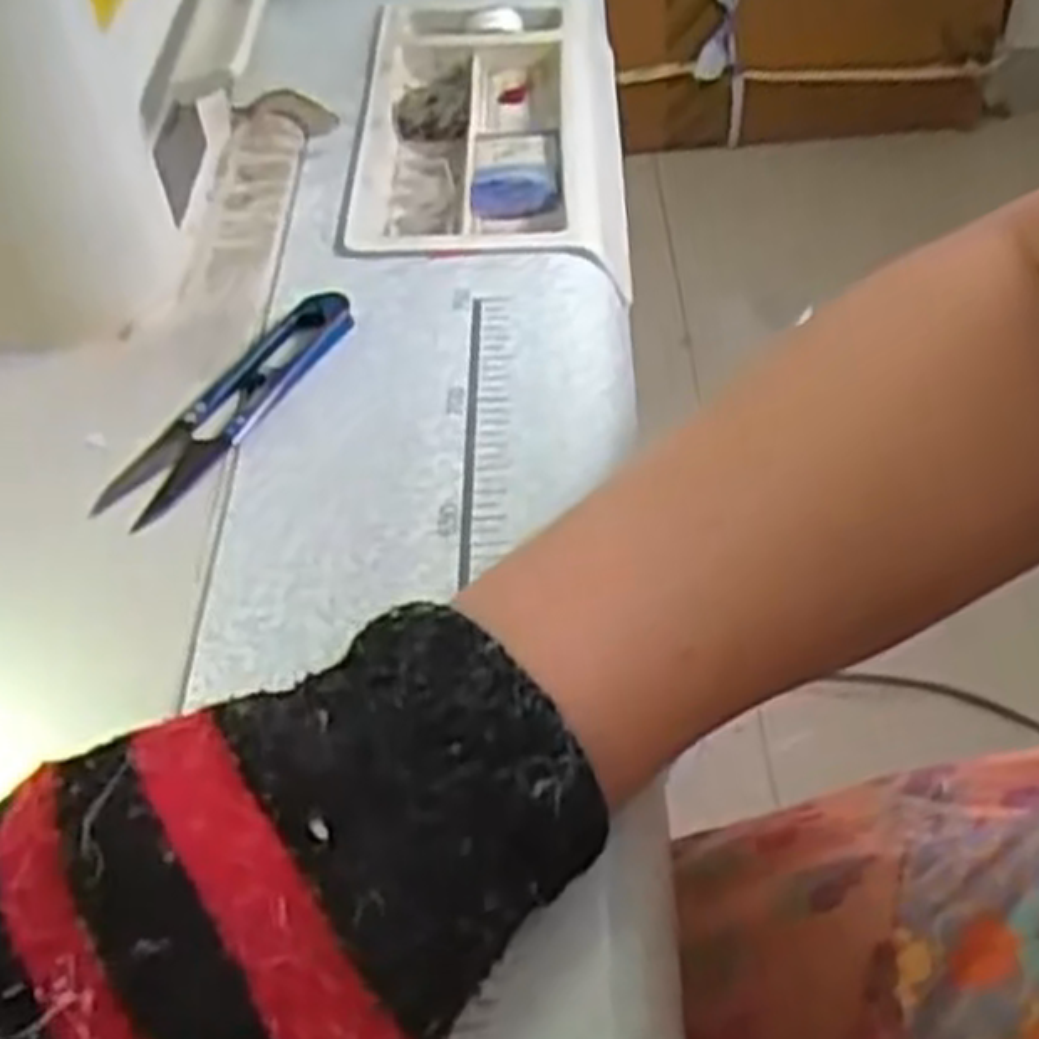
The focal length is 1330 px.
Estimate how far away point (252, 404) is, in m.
0.398
